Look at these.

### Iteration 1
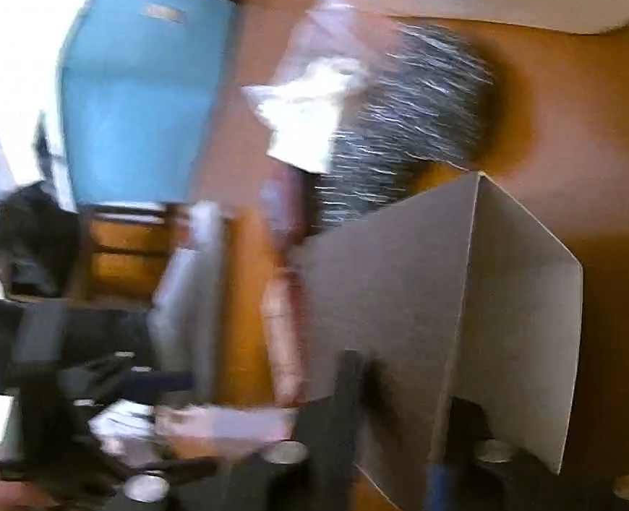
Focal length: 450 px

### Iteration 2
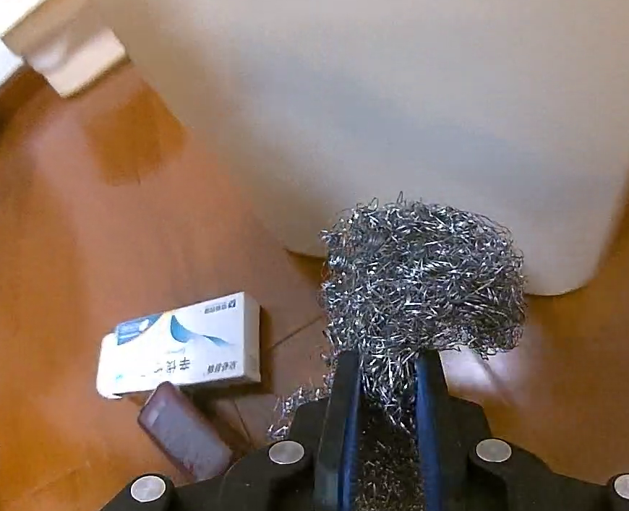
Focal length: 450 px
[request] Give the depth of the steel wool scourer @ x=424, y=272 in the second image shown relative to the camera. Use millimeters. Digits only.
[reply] 125
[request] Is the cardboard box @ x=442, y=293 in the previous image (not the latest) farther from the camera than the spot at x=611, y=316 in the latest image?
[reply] no
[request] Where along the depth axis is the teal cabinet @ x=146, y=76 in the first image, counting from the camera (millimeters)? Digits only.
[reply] 834
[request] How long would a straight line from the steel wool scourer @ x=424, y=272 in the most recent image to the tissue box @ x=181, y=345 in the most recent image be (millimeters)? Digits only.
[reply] 176
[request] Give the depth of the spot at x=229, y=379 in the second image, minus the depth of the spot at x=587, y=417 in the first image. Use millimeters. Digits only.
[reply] 128
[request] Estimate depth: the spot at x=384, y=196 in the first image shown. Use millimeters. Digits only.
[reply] 217
